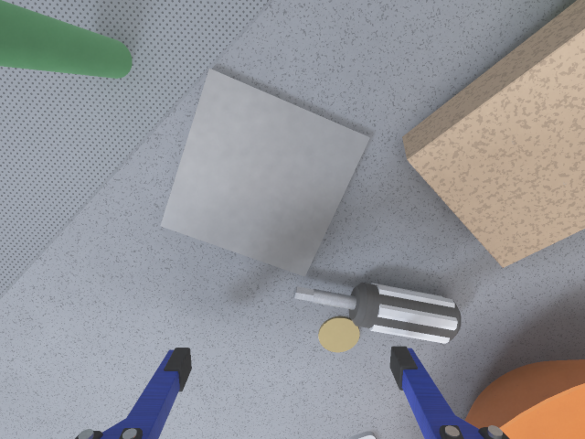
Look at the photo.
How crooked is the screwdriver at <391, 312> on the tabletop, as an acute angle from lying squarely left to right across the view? 13°
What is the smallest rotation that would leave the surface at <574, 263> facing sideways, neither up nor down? 90°
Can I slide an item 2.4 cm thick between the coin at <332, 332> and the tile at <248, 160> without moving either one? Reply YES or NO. YES
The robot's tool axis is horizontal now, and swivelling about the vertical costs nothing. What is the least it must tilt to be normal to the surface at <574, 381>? 31°
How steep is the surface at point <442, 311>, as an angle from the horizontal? 52°
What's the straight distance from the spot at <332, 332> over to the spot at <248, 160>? 11.5 cm
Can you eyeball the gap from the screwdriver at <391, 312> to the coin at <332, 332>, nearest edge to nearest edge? 0.9 cm
